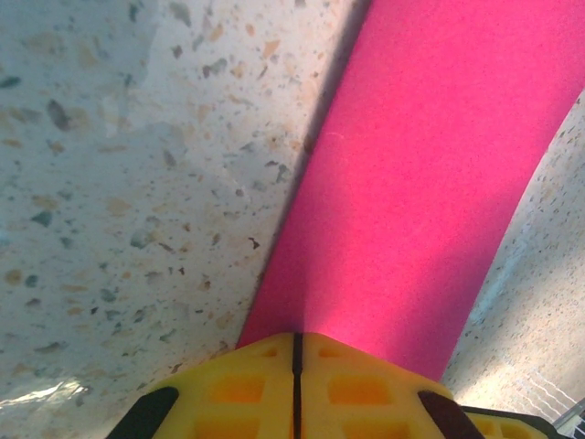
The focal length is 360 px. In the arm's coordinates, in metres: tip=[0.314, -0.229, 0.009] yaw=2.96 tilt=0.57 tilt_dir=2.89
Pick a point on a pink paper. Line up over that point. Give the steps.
Pink paper: pixel (458, 91)
Going straight down, the gripper lands at: (294, 346)
Error right in the picture ≈ 0.046 m
Error up in the picture ≈ 0.060 m
Picture right, in the arm's axes = (cos(yaw), sin(yaw)) = (cos(2.96), sin(2.96)) = (-0.984, 0.181)
Picture up, in the arm's axes = (-sin(yaw), cos(yaw)) = (-0.181, -0.984)
Move = error right × picture right + error up × picture up = 0.046 × (-0.984, 0.181) + 0.060 × (-0.181, -0.984) = (-0.056, -0.051) m
Goal = tip + move = (0.314, -0.229) + (-0.056, -0.051) = (0.258, -0.280) m
Distance to move = √((-0.056)² + (-0.051)²) = 0.076 m
Lined up already (within 0.02 m)? 0.076 ≥ 0.02, so no
